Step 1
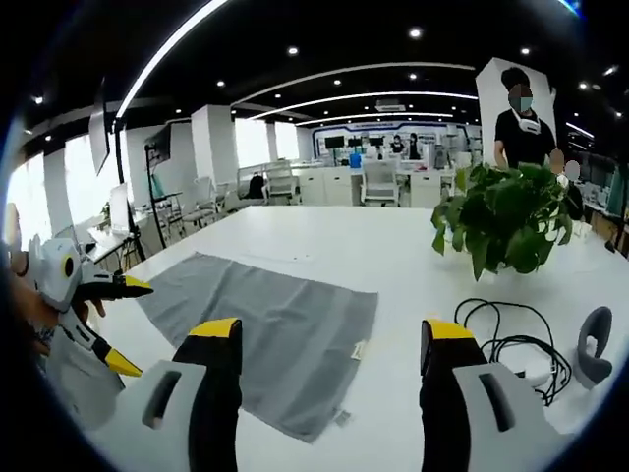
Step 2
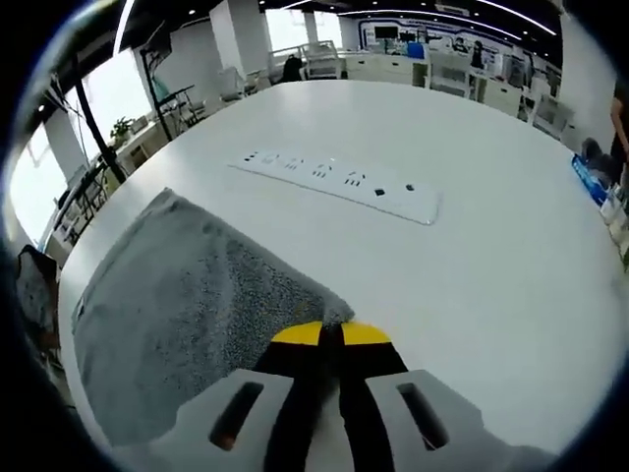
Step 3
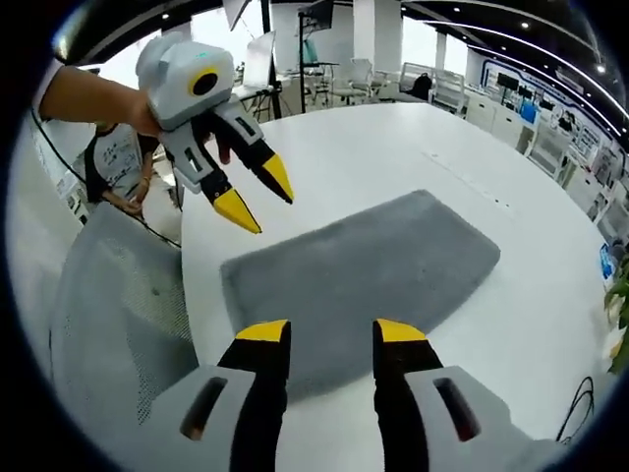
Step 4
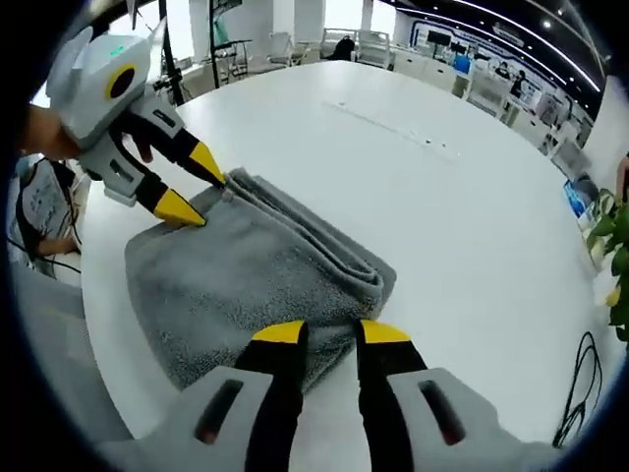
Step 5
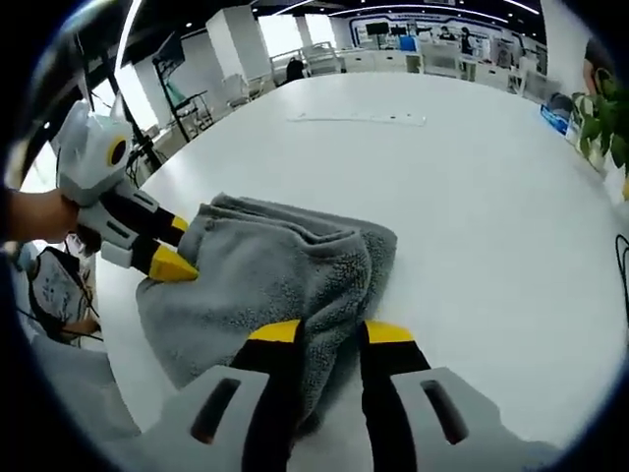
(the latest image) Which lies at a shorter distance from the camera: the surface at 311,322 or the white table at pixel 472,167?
the surface at 311,322
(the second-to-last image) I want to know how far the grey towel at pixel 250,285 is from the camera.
about 12.8 cm
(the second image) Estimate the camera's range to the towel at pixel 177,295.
about 13.3 cm
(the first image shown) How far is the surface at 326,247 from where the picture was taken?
about 69.3 cm
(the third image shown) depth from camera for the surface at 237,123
about 17.8 cm
